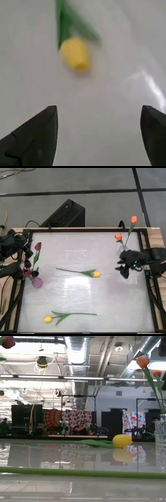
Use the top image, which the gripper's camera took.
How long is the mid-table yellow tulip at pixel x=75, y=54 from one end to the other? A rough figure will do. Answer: About 50 millimetres
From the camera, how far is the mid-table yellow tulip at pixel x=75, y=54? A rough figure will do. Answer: About 270 millimetres
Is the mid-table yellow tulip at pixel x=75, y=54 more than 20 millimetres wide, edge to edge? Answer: Yes
